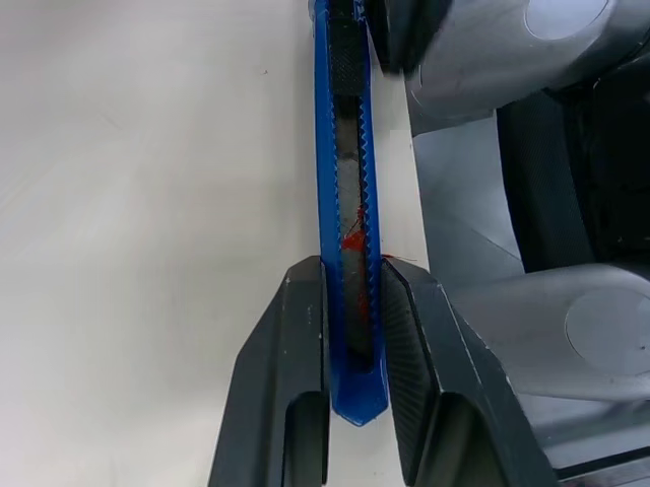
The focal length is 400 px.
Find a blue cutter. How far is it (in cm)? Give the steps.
Position in the image: (349, 213)
Edge pixels: (318, 214), (376, 210)
Apparent size = √((376 - 318)² + (214 - 210)²) = 58 px
Actual size ≈ 1.5 cm
Depth = focal length × actual size / apparent size = 400 × 1.5 / 58 = 10.3 cm
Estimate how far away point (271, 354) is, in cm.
6.5
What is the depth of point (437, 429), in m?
0.061
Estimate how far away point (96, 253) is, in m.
0.104
